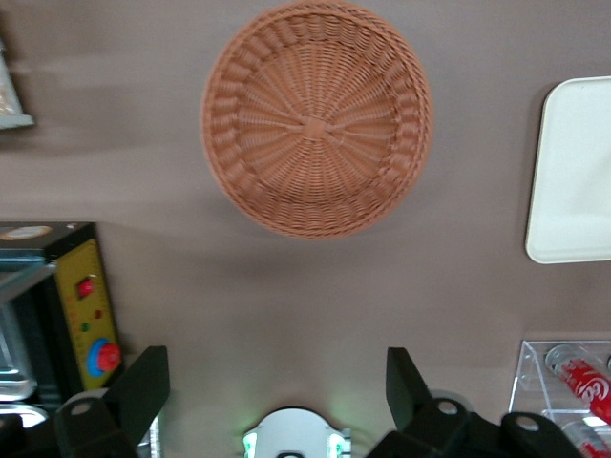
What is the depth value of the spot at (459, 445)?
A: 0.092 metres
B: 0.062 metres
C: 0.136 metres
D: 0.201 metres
A
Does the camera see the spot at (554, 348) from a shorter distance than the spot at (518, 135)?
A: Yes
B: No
B
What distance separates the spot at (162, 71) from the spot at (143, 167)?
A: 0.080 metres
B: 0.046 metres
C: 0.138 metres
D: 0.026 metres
C
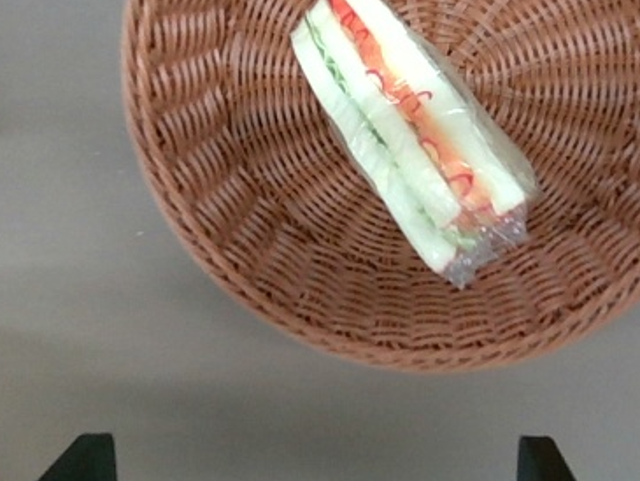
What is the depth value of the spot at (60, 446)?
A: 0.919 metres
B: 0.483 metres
B
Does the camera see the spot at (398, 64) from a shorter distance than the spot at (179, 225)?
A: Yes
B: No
A
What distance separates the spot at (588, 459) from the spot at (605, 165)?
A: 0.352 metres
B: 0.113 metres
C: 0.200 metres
C
